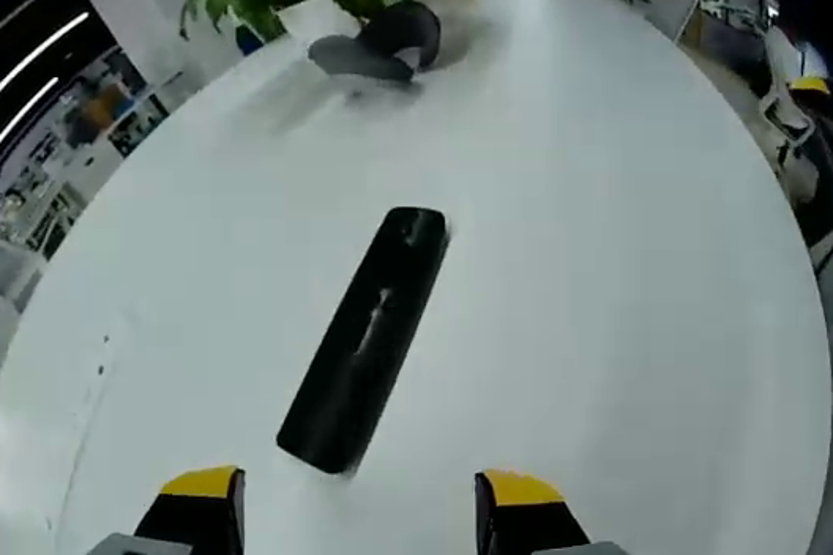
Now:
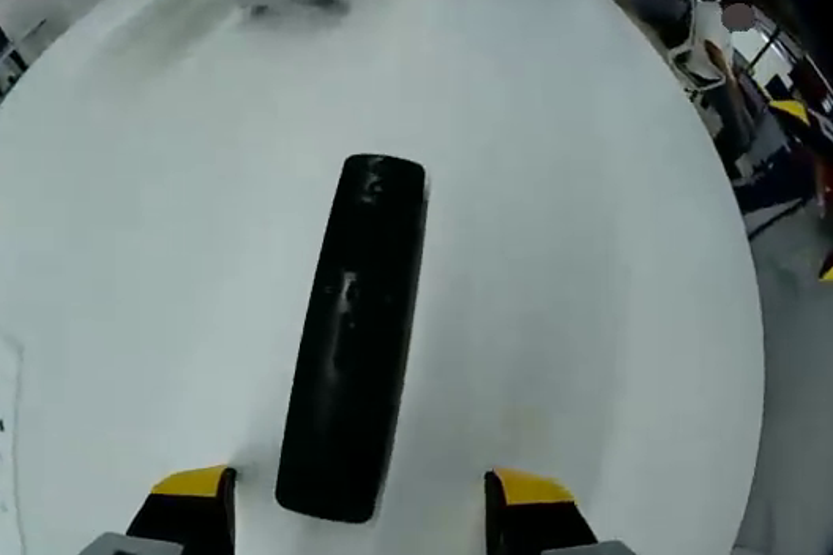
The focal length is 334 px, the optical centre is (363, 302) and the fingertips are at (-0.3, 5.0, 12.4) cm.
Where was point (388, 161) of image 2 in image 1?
[418, 208]
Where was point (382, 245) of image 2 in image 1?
[401, 268]
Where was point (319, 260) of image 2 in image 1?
[350, 286]
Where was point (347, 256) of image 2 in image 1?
[373, 275]
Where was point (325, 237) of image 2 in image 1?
[359, 268]
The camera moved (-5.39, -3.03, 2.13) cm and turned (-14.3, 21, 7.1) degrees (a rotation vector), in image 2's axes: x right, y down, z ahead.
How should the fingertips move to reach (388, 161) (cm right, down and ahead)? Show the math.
In image 1: (418, 208)
Lens distortion: small
With the camera's turn undone = (418, 208) rotated by (14.3, -21, -7.1) degrees = (273, 107)
Disparity in x = 273 - 388 = -115 px
Pixels from centre = 273 - 363 = -90 px
Depth = (focal length × move right - pixels from centre × move ahead) / disparity = (334 × (-5.39) - (-90) × 2.13) / (-115) = (-1800.26 - (-191.7)) / (-115) = -1608.56 / (-115) = 14.0 cm
Right of the camera ≈ 1.2 cm
Down from the camera ≈ -6.3 cm
From the fingertips = (right, down, depth) - fingertips = (1.2, -6.3, 14.0) - (-0.3, 5.0, 12.4) = (1.5, -11.3, 1.6) cm
Is that point where the fingertips would close? no
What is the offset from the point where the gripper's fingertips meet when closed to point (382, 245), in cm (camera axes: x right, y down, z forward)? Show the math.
In image 1: (401, 268)
Lens distortion: small
With the camera's turn undone = (401, 268) rotated by (14.3, -21, -7.1) degrees = (264, 180)
Disparity in x = 264 - 382 = -118 px
Pixels from centre = 264 - 363 = -99 px
Depth = (focal length × move right - pixels from centre × move ahead) / disparity = (334 × (-5.39) - (-99) × 2.13) / (-118) = (-1800.26 - (-210.87)) / (-118) = -1589.39 / (-118) = 13.5 cm
Right of the camera = (x - centre x) × depth / focal length = (382 - 363) × 13.5 / 334 = 0.8 cm
Down from the camera = (y - centre y) × depth / focal length = (245 - 302) × 13.5 / 334 = -2.3 cm
From the fingertips = (right, down, depth) - fingertips = (0.8, -2.3, 13.5) - (-0.3, 5.0, 12.4) = (1.1, -7.3, 1.1) cm
Is that point where the fingertips would close? no
